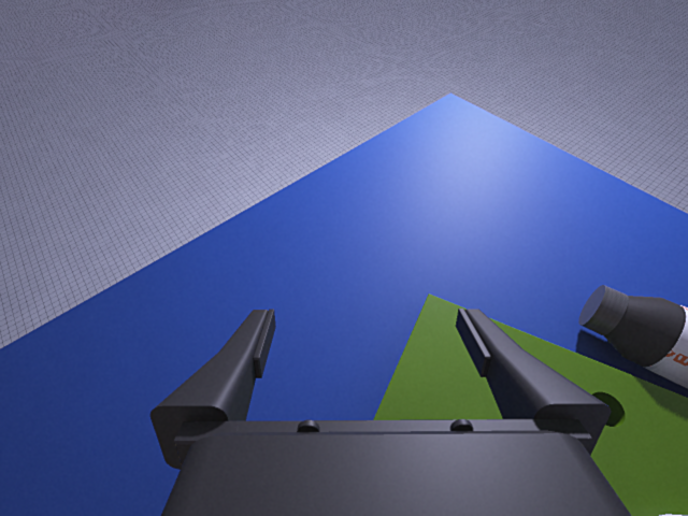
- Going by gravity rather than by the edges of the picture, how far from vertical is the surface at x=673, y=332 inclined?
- around 64 degrees
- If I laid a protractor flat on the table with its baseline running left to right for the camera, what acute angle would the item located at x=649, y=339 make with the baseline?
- around 34 degrees
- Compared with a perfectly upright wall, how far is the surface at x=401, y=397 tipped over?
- around 90 degrees
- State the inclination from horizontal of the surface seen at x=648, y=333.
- around 49 degrees
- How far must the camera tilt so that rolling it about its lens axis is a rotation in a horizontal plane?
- around 35 degrees
